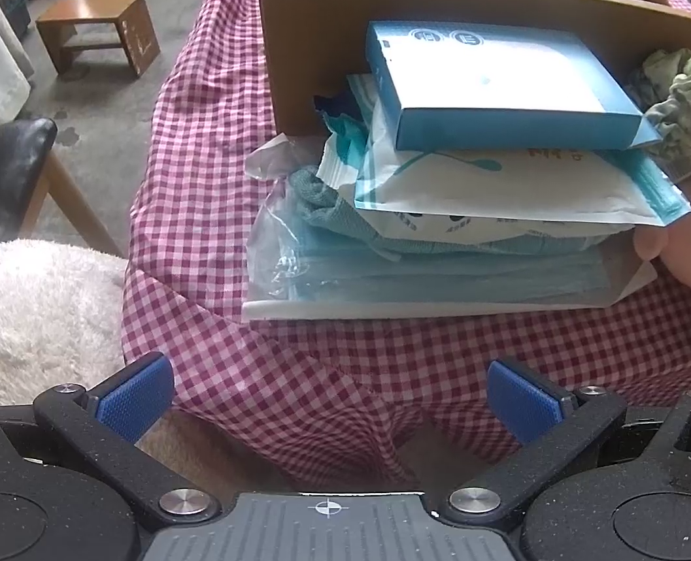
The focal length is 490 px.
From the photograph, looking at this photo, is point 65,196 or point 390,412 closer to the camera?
point 390,412

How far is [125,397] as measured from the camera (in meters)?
0.106

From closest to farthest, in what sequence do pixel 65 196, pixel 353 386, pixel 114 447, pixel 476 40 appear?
pixel 114 447
pixel 476 40
pixel 353 386
pixel 65 196

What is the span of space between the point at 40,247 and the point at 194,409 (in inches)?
6.05

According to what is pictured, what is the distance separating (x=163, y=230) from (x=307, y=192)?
83 mm

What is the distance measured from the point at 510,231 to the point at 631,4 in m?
0.139

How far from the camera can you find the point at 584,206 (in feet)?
0.568

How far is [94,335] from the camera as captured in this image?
23.9cm

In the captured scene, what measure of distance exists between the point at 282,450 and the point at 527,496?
196mm

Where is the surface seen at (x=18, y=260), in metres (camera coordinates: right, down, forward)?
(-0.197, -0.009, 0.250)

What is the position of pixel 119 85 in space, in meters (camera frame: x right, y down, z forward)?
(-0.531, -0.454, 1.001)

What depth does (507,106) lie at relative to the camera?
163 mm

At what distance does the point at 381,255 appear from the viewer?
0.743 ft

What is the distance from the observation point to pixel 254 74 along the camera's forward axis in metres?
0.316

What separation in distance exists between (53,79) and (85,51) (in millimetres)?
116

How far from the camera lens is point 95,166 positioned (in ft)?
2.870

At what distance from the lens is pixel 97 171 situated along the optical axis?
86.7cm

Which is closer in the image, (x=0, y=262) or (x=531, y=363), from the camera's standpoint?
(x=531, y=363)

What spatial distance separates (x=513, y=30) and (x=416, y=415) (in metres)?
0.187

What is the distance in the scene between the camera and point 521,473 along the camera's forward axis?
7.0cm

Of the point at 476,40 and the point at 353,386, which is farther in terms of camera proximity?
the point at 353,386

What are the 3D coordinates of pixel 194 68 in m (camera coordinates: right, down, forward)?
(-0.103, -0.145, 0.302)

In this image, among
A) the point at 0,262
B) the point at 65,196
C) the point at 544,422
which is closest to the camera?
the point at 544,422
